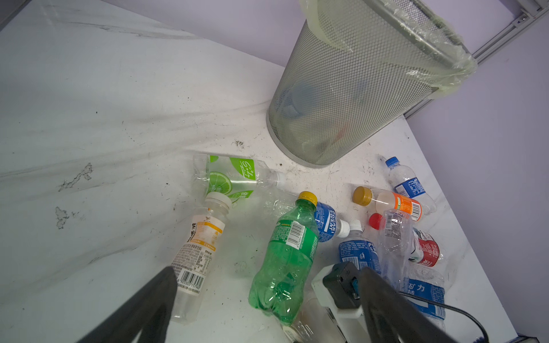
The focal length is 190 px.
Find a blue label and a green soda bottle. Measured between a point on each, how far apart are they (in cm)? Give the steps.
Blue label: at (357, 251), depth ≈ 33.2 cm
Green soda bottle: at (275, 295), depth ≈ 22.5 cm
Gap in the image plane ≈ 14.5 cm
Depth gap = 33.2 − 22.5 = 10.7 cm
Total distance = √(gap in the image plane² + depth gap²) = √(14.5² + 10.7²) = 18.0 cm
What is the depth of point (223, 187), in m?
0.29
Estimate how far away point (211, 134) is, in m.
0.39
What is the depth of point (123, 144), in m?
0.32
